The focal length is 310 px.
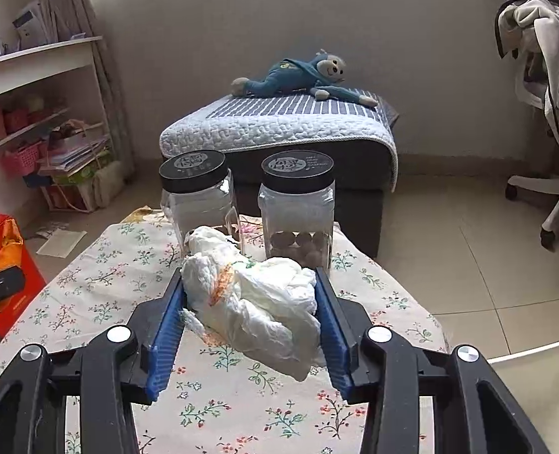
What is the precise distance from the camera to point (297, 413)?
0.27 metres

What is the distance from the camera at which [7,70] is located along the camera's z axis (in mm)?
604

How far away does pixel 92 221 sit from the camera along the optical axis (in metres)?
1.12

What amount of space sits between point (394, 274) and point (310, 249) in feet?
1.55

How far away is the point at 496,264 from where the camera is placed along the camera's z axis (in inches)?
29.57

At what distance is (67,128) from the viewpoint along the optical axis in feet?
3.31

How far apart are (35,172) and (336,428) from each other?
1443 millimetres

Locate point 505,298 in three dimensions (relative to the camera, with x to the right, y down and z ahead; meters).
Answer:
(0.609, 0.204, 0.646)

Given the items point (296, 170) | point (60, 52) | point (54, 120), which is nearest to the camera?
point (296, 170)

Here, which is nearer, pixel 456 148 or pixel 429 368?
pixel 429 368

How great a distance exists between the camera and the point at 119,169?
1283 mm

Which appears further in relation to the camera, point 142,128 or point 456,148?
point 142,128

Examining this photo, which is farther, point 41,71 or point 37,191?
point 37,191

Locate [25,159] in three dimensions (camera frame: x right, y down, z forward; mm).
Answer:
(-1076, -267, 960)

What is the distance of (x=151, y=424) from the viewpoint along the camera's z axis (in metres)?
0.26

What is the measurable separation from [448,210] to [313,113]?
655 millimetres

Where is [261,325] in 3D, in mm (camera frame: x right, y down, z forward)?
(-5, 31, 92)

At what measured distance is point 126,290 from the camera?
42.7cm

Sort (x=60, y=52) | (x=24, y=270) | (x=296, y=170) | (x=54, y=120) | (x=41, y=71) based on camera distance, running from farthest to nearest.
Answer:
(x=54, y=120) > (x=60, y=52) > (x=41, y=71) > (x=24, y=270) > (x=296, y=170)

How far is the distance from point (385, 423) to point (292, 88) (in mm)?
954

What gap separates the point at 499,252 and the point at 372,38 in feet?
2.89

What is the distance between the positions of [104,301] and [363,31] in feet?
3.86

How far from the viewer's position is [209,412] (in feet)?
0.90
